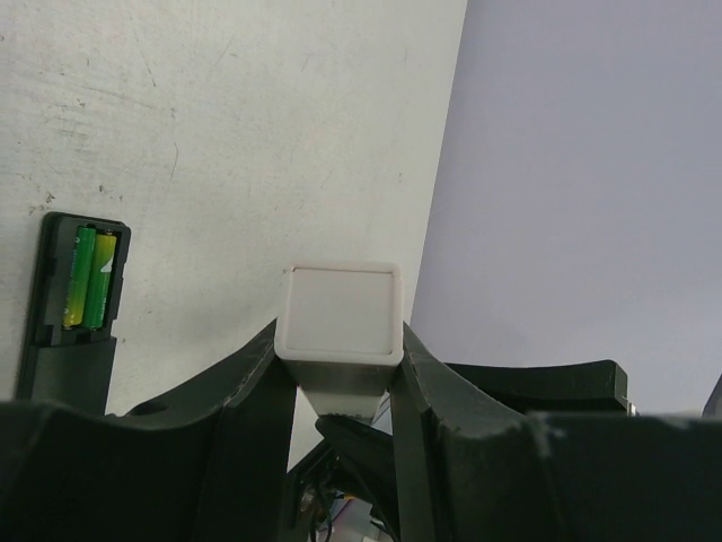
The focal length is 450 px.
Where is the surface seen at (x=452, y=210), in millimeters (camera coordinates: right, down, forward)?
(163, -113, 768)

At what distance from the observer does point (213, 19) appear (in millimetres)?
239

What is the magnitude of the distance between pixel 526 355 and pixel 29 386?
713 millimetres

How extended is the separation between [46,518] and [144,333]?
0.741ft

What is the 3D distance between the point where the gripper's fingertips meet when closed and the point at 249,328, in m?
0.20

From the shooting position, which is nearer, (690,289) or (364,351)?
(364,351)

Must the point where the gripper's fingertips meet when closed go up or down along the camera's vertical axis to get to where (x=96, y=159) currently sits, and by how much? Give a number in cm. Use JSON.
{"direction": "up", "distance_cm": 6.9}

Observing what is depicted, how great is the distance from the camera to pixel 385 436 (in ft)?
0.62

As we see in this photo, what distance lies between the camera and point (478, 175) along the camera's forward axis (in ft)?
2.45

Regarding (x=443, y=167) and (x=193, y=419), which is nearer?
(x=193, y=419)

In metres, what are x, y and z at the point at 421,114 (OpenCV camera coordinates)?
(0.085, -0.218, 0.597)

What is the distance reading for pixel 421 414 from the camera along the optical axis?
7.3 centimetres

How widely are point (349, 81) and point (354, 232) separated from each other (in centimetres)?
15.2

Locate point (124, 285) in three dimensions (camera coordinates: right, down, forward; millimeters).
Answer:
(-119, 5, 223)

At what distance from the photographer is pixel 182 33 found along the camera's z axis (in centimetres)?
22.3

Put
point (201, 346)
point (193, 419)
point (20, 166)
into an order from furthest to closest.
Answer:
point (201, 346)
point (20, 166)
point (193, 419)

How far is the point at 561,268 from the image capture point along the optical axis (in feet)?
2.34

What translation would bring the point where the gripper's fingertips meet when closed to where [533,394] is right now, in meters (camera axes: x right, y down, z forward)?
(0.083, 0.036, 0.047)

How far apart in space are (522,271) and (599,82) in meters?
0.31

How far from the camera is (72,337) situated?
7.51 inches

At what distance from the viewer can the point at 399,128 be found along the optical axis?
536mm

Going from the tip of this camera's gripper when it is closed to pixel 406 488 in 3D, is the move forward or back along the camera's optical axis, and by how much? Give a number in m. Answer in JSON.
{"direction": "back", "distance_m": 0.057}

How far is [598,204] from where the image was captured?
2.232 ft

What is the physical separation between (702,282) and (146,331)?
736mm

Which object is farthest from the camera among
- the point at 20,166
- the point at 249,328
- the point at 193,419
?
the point at 249,328

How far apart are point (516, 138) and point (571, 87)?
10.6 cm

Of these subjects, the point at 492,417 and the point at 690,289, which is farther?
the point at 690,289
